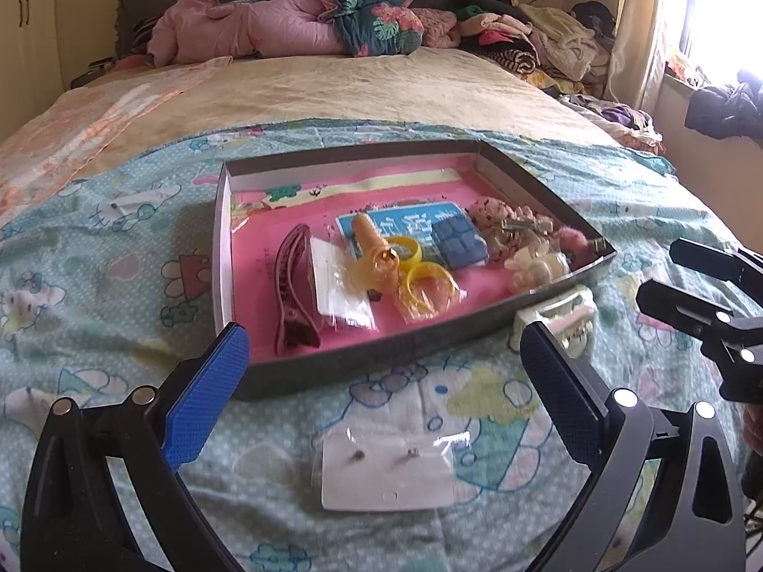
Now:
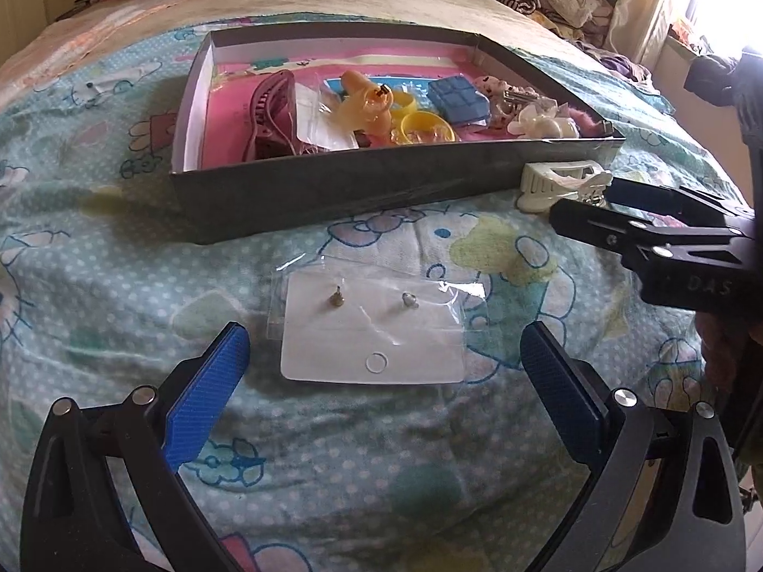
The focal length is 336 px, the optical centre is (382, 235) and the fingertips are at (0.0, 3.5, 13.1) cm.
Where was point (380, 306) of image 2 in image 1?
[391, 458]
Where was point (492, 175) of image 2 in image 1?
[487, 323]
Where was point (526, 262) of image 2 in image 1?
[511, 403]
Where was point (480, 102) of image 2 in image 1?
[478, 247]
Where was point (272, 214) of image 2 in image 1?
[304, 384]
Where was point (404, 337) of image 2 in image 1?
[409, 478]
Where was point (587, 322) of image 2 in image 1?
[559, 448]
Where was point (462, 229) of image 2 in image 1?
[457, 384]
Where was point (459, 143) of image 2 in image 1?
[457, 315]
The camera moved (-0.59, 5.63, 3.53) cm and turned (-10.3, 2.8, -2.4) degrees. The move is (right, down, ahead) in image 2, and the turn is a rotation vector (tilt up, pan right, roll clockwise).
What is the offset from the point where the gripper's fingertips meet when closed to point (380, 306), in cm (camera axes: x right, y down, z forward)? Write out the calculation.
Match in image 1: (391, 458)
Lens distortion: too large to triangulate
Estimated depth ~ 11.7 cm
Right of the camera = (x - centre x) * depth / focal length = (380 - 382) * 11.7 / 336 = -0.1 cm
Down from the camera = (y - centre y) * depth / focal length = (306 - 235) * 11.7 / 336 = 2.5 cm
From the fingertips = (right, down, depth) - fingertips = (-0.1, 2.5, 11.7) - (0.0, 3.5, 13.1) = (-0.1, -1.0, -1.4) cm
Between the fingers? maybe
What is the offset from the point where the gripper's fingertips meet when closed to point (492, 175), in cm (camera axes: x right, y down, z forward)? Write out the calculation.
Match in image 1: (487, 323)
Lens distortion: too large to triangulate
Estimated depth ~ 17.0 cm
Right of the camera ~ 5.9 cm
Down from the camera ~ -3.2 cm
From the fingertips = (right, down, depth) - fingertips = (5.9, -3.2, 17.0) - (0.0, 3.5, 13.1) = (5.9, -6.7, 3.9) cm
Between the fingers? no
